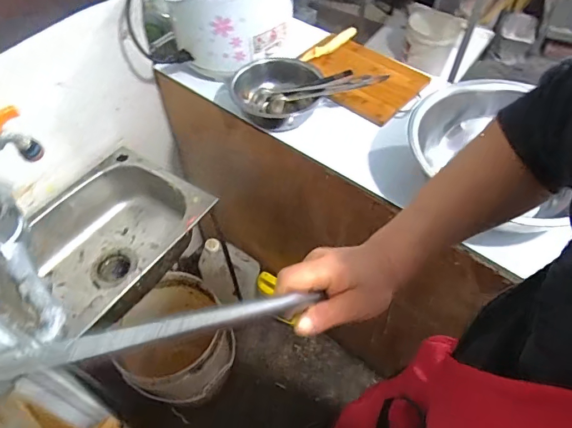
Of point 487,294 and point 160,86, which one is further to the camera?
point 160,86

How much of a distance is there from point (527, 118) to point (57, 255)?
3.401ft

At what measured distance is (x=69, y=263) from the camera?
1058mm

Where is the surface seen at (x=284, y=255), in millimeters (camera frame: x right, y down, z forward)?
(-6, 130, 1344)

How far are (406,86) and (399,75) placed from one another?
0.047 m

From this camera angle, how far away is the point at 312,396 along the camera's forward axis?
1.396 meters

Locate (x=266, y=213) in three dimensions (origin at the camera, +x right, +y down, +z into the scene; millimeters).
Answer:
(-56, -2, 1224)

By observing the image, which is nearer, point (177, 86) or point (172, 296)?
point (177, 86)

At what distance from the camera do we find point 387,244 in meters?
0.422

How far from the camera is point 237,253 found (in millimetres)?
1403

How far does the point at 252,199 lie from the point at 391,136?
449 millimetres

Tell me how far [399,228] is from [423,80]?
696mm

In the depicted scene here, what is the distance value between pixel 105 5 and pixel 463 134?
2.550 feet

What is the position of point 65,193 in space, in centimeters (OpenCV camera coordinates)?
(-53.8, -5.1, 105.5)

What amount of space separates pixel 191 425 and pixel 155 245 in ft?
1.928

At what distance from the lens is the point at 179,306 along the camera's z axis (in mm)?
1322

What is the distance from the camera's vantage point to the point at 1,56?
812mm

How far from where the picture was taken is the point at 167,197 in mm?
1150

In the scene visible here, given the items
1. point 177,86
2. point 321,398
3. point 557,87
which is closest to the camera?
point 557,87

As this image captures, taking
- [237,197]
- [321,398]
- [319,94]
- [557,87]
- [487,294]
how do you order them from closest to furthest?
[557,87]
[487,294]
[319,94]
[237,197]
[321,398]

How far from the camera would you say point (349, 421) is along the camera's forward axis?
694mm

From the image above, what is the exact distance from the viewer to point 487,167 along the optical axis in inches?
15.45

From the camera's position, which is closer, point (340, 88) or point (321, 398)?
point (340, 88)
